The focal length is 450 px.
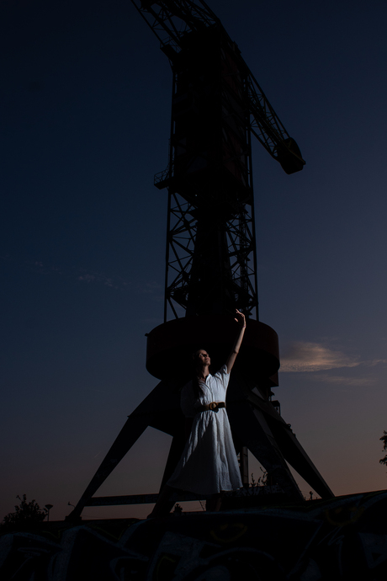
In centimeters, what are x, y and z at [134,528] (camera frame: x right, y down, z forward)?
(-55, 221, 418)

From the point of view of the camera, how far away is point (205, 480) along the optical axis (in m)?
5.35

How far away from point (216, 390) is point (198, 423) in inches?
18.5

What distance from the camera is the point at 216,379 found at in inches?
232

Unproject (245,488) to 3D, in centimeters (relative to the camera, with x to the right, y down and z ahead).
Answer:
(204, 779, 1770)

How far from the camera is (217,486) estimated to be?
206 inches

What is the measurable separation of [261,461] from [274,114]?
28.8 metres

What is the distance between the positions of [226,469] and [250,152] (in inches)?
1032

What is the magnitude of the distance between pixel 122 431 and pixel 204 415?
17587mm

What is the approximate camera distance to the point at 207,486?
5.27 metres

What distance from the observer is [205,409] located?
568cm

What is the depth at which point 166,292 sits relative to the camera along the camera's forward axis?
24.6 metres

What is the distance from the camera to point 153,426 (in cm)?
2439

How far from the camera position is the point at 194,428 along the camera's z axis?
5.66 meters

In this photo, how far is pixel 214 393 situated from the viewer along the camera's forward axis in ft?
18.9

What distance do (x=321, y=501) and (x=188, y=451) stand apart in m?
2.09

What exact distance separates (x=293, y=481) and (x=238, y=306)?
418 inches

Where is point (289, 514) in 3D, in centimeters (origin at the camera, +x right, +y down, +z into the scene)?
(80, 185, 373)
